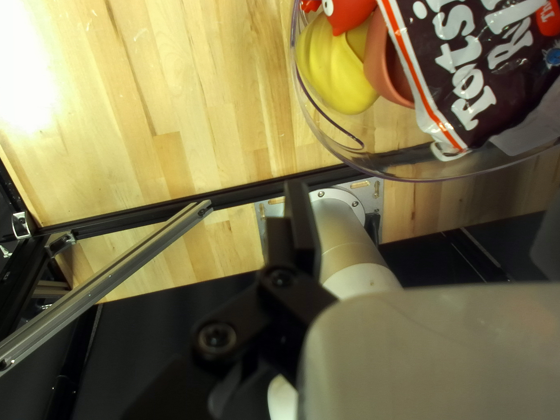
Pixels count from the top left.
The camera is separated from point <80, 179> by 20.3 inches.
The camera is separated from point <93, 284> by 17.1 inches.
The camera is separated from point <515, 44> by 11.3 inches.
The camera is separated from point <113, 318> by 35.2 inches.
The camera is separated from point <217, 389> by 3.4 inches.
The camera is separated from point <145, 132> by 19.6 inches.
